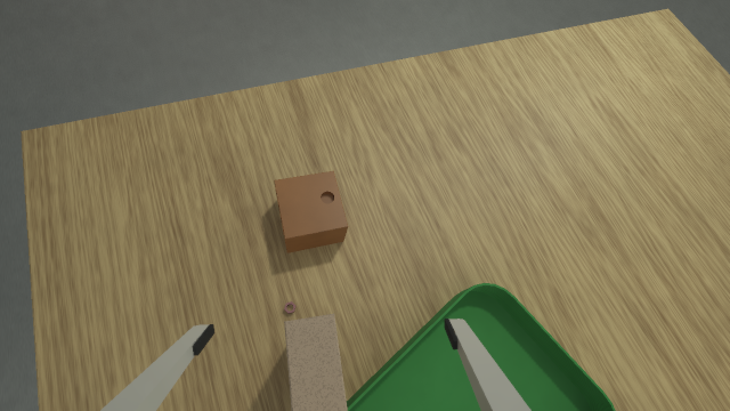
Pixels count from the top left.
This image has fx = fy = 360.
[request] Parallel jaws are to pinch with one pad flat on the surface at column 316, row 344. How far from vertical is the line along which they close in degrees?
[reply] 0°
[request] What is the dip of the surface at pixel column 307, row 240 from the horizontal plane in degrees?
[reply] 89°
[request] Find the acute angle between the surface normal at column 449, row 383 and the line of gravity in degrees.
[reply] 0°
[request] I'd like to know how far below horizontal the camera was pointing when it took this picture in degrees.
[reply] 64°
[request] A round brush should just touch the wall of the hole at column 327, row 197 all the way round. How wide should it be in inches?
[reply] 0.5 inches
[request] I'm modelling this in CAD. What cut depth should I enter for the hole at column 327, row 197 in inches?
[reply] 0.2 inches
